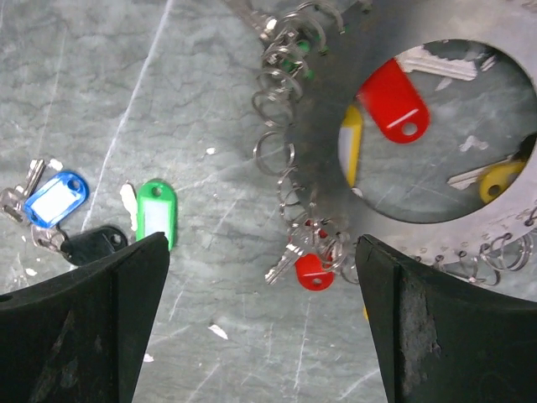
Q1. If the picture were reflected across its vertical centre line, is the red tag at <388, 96> then to the right or left of the green tag at <157, 199>?
A1. Left

Q2. Is it false that the green tag at <157, 199> sits right of the photo's centre?
A2. Yes

Q3. Would swinging the camera right bring the red tag at <388, 96> closer to the middle of the image?
A3. Yes

